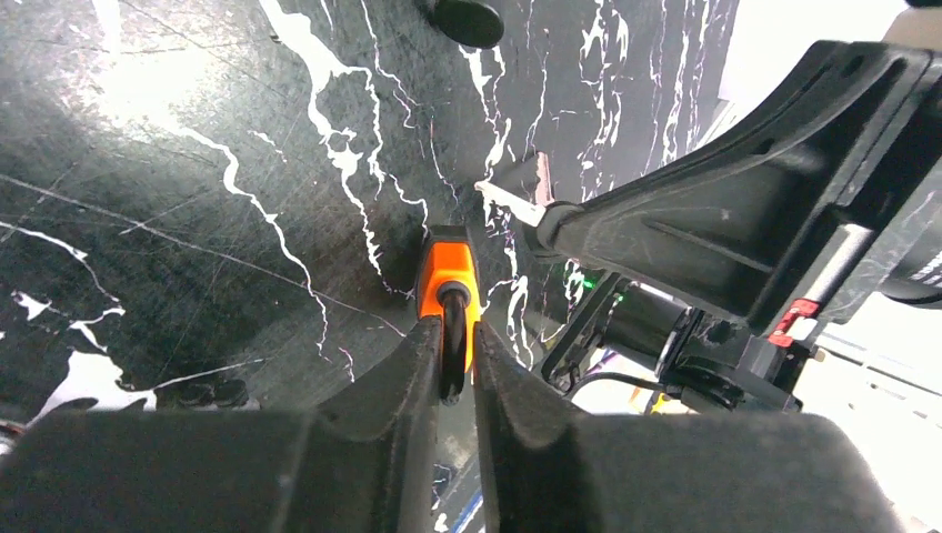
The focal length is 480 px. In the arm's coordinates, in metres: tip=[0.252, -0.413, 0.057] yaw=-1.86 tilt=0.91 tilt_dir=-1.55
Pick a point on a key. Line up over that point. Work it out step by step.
Key: at (508, 202)
Spot straight below the gripper: (361, 274)
Error right in the picture ≈ 0.077 m
Error up in the picture ≈ 0.001 m
Picture right, in the arm's axes = (cos(yaw), sin(yaw)) = (cos(-1.86), sin(-1.86)) = (-0.285, -0.958)
Picture up, in the arm's axes = (-sin(yaw), cos(yaw)) = (0.958, -0.285)
Move = error right × picture right + error up × picture up = 0.077 × (-0.285, -0.958) + 0.001 × (0.958, -0.285) = (-0.021, -0.074) m
New position = tip + move = (0.252, -0.413) + (-0.021, -0.074) = (0.231, -0.487) m
Distance to move = √((-0.021)² + (-0.074)²) = 0.077 m
Lined up before the move (within 0.02 m)? 0.077 ≥ 0.02, so no
